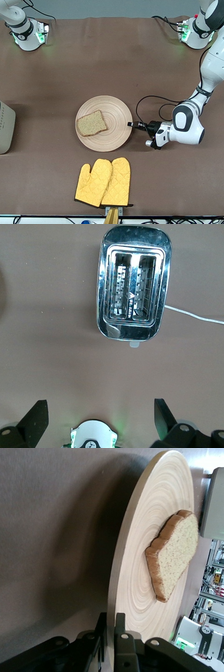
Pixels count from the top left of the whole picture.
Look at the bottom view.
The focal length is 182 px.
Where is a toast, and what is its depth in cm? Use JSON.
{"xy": [175, 555], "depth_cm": 28.6}
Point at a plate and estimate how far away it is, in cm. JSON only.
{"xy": [140, 541], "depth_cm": 21.8}
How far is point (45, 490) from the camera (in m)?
0.121
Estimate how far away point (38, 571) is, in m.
0.132
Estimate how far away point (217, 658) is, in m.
0.771
